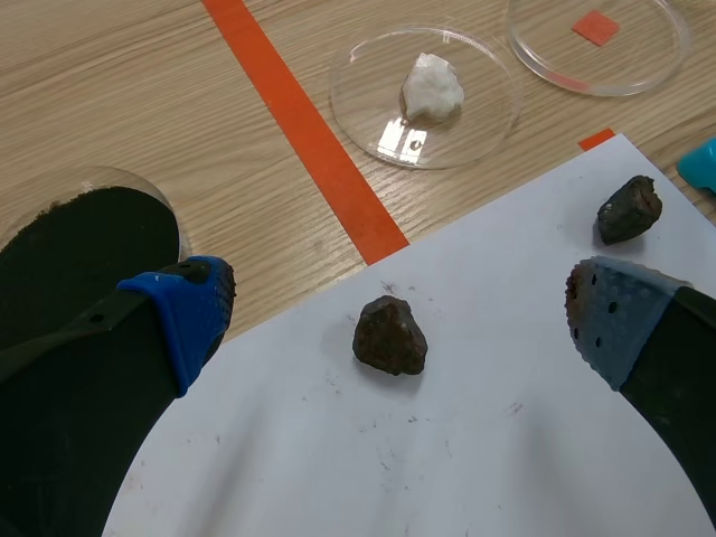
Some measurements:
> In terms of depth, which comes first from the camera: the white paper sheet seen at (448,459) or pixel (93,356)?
Looks like pixel (93,356).
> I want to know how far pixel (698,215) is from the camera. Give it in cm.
The depth is 18.6 centimeters.
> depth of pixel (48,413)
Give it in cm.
About 6.3 centimeters from the camera.
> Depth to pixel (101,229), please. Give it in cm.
17.9 centimeters from the camera.
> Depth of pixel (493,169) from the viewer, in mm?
I'd estimate 195 millimeters.
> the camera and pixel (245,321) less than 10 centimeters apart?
No
